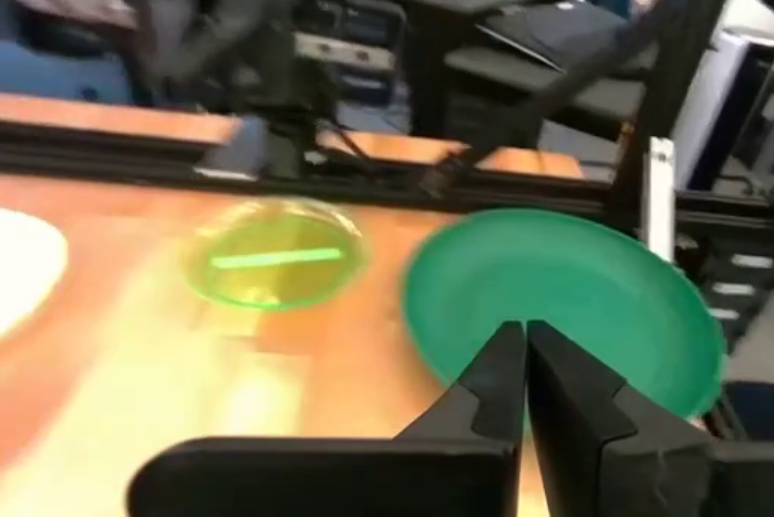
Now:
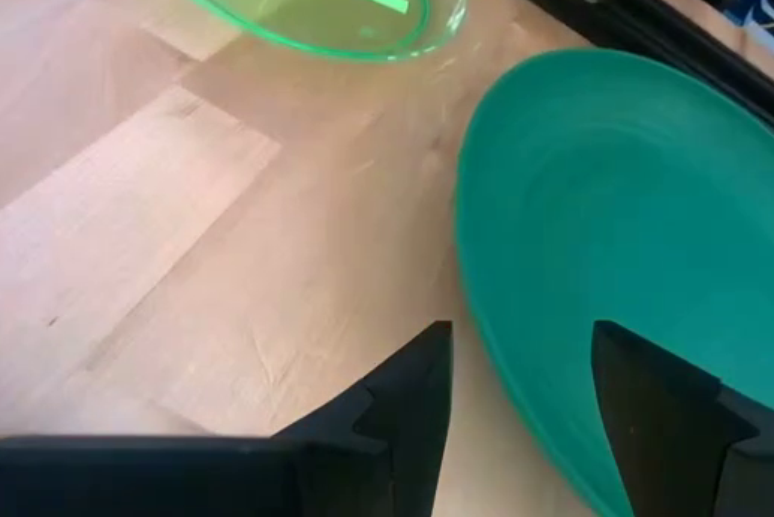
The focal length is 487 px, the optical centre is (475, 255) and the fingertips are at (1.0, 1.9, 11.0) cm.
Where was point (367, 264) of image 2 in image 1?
[382, 390]
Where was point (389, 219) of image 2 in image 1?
[383, 364]
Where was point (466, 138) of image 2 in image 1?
[404, 303]
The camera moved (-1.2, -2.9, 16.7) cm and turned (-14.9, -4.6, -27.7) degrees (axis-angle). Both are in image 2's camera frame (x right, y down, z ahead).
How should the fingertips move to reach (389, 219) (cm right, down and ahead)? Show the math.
Same point in image 1: (383, 364)
Lens distortion: small
Without the rotation = (383, 364) rotated by (14.9, 4.6, 27.7) degrees = (413, 195)
Disparity in x = 413 − 389 = 24 px
Pixels from centre = 413 − 475 = -62 px
Depth = (focal length × move right − pixels from centre × move ahead) ÷ disparity = (487 × (-1.2) − (-62) × 16.7) ÷ 24 = (-584.4 − (-1035.4)) ÷ 24 = 451 ÷ 24 = 18.8 cm
Right of the camera = (x − centre x) × depth ÷ focal length = (389 − 475) × 18.8 ÷ 487 = -3.3 cm
Down from the camera = (y − centre y) × depth ÷ focal length = (219 − 255) × 18.8 ÷ 487 = -1.4 cm
From the fingertips = (right, down, depth) − fingertips = (-3.3, -1.4, 18.8) − (1.0, 1.9, 11.0) = (-4.3, -3.3, 7.8) cm
Between the fingers? no
